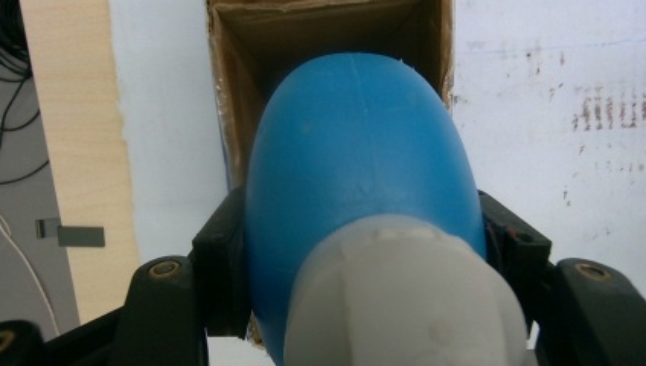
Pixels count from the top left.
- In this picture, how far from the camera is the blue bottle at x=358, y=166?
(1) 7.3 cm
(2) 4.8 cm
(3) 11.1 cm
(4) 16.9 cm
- 1
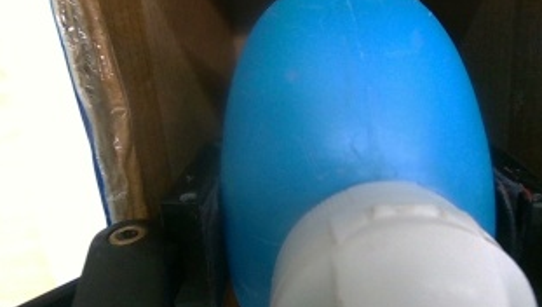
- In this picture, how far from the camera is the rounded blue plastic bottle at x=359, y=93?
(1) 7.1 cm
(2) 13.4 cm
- 1
